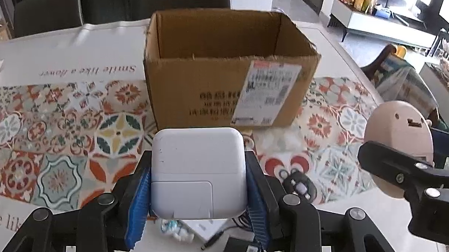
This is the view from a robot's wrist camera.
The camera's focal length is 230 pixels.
Figure out whether the cardboard box at column 216, row 66 or the white charger cube at column 197, row 165 is nearer the camera.
=> The white charger cube
I'm about to grab the white charger cube at column 197, row 165. How wide is it in metres?
=> About 0.041m
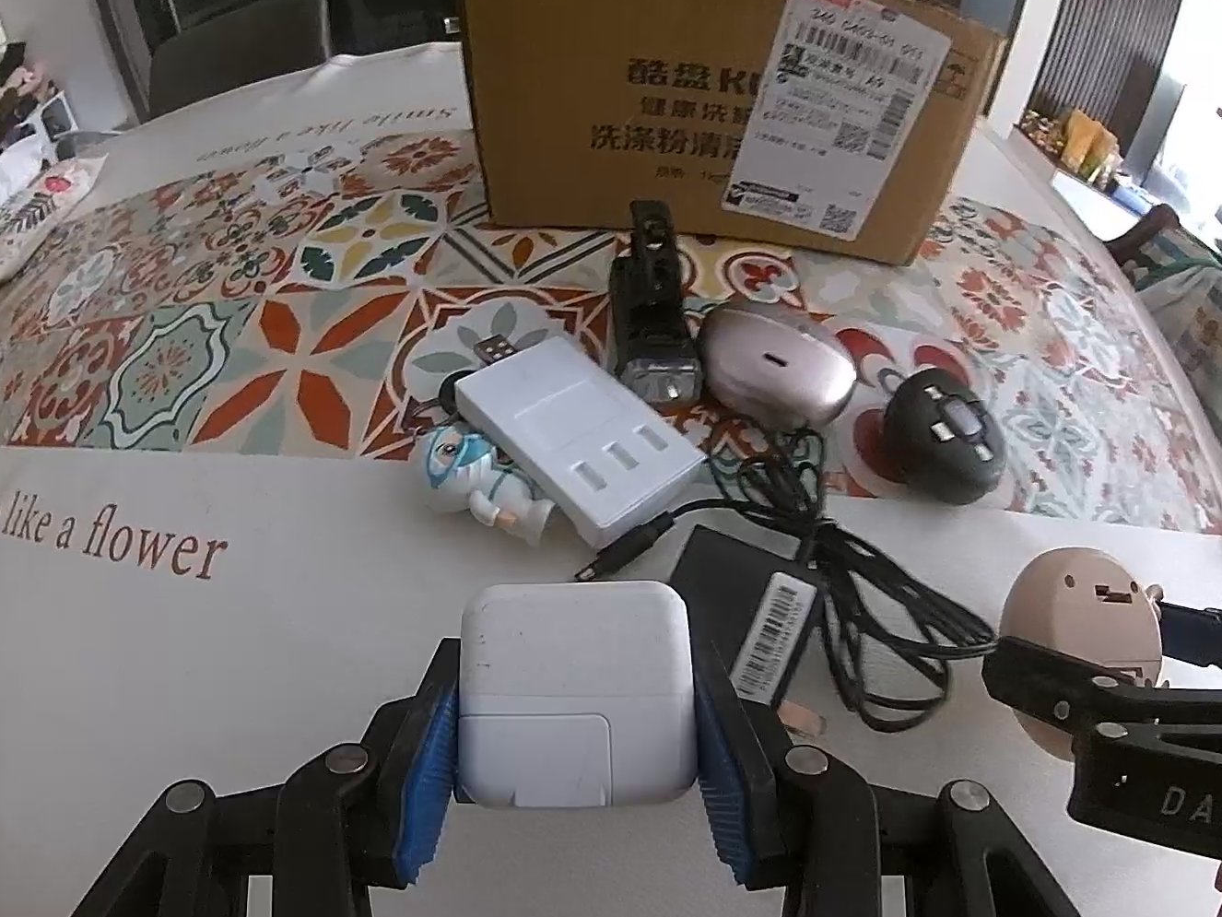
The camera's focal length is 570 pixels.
Figure out whether the white charger cube at column 573, row 675 or the cardboard box at column 615, row 52 is nearer the camera.
=> The white charger cube
